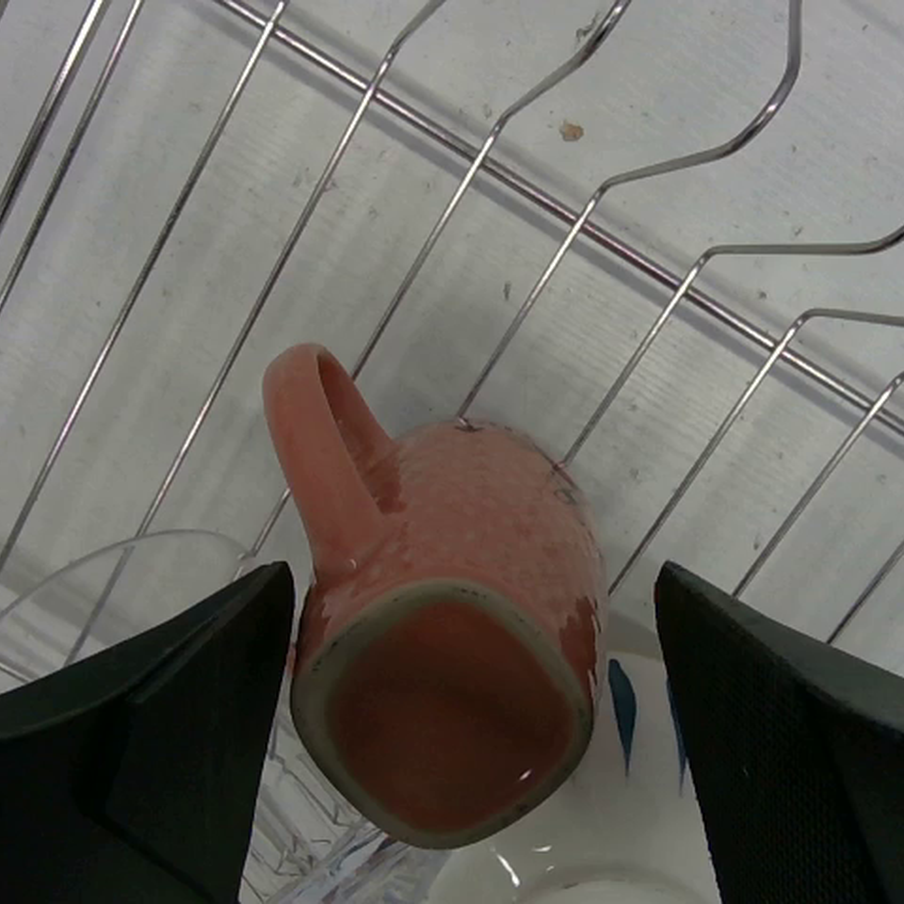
Q: Which lies nearer to the arm's fingertips, the dish rack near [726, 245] or the pink handled mug?
A: pink handled mug
